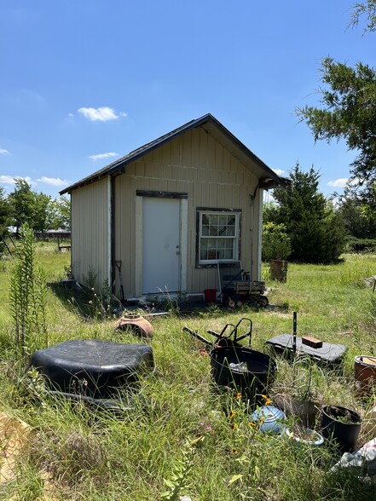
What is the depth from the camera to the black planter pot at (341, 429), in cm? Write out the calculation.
Edges: (341, 406), (342, 452)
Real span across the view ~ 32.6 cm
Apparent span = sqrt((342 - 341)**2 + (452 - 406)**2) = 46 px
Focal length ~ 350 px
Distance from the camera = focal length * real span / apparent span = 350 * 32.6 / 46 = 248.0 cm
